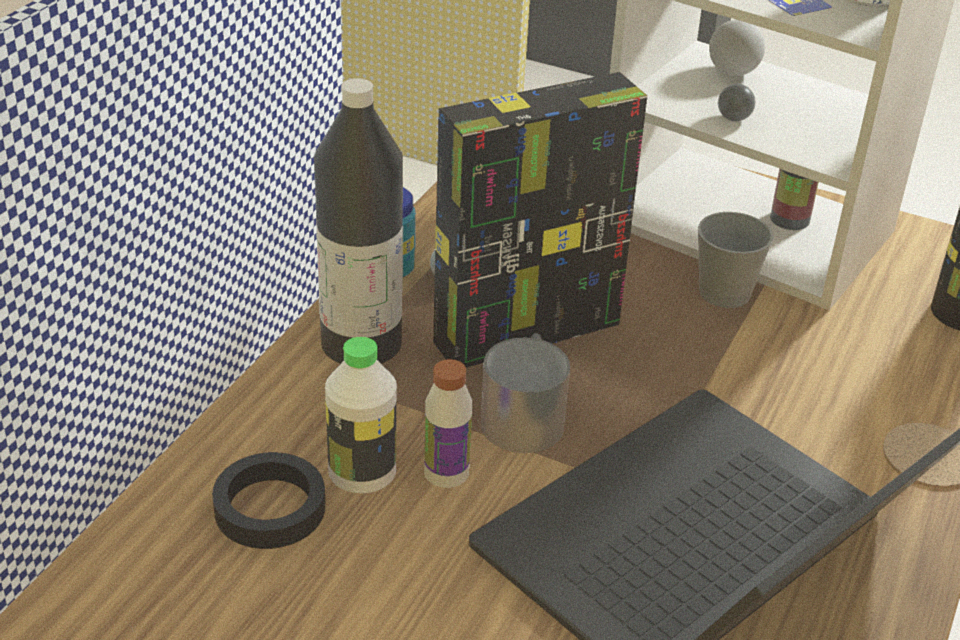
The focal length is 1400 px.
foreground pick, the cup seen at (x=728, y=268) vs the roll of tape seen at (x=269, y=528): the roll of tape
the cup seen at (x=728, y=268) tip-to-tip length: 0.11m
the coaster seen at (x=915, y=445) depth (from camera): 1.42m
the cup seen at (x=728, y=268) width (real): 0.07m
sensor-to-ball seen at (x=737, y=48) distance: 1.65m
the roll of tape seen at (x=269, y=528) width, estimated: 0.10m
